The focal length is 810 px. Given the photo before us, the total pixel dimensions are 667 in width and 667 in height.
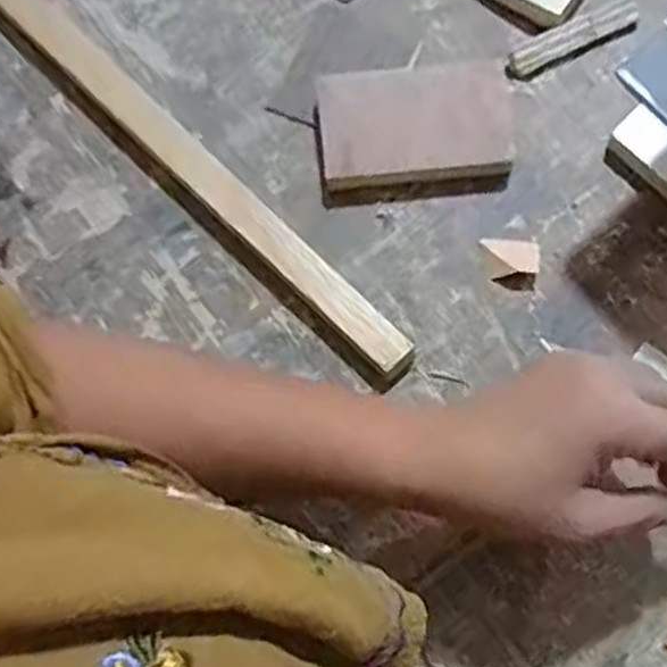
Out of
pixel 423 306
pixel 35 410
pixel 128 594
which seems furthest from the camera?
pixel 423 306

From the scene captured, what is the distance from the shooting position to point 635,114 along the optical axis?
0.440m

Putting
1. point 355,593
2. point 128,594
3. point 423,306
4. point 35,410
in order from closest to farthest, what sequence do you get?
point 128,594 → point 355,593 → point 35,410 → point 423,306

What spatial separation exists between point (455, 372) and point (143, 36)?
271 millimetres

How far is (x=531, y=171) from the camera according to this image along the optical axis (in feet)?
1.495

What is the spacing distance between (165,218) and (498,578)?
0.884ft

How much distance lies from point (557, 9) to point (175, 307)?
0.279 meters

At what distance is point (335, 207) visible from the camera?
18.37 inches

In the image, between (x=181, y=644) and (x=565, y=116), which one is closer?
(x=181, y=644)

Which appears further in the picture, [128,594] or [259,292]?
[259,292]

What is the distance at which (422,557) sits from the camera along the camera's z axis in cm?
41.4

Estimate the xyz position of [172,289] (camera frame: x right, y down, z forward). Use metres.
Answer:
(-0.085, -0.023, 0.471)

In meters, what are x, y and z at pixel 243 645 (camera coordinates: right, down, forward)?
(-0.025, 0.092, 0.237)

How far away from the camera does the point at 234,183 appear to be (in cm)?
47.9

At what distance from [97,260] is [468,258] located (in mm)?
207

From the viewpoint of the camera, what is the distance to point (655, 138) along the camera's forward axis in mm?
437

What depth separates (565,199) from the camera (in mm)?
451

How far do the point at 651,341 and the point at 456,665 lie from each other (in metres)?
0.202

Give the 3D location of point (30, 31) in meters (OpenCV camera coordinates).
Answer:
(-0.171, -0.174, 0.521)

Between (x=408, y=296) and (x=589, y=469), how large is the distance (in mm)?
167

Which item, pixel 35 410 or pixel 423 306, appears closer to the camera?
pixel 35 410

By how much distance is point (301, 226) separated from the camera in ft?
1.541

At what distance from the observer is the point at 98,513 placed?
0.790 feet
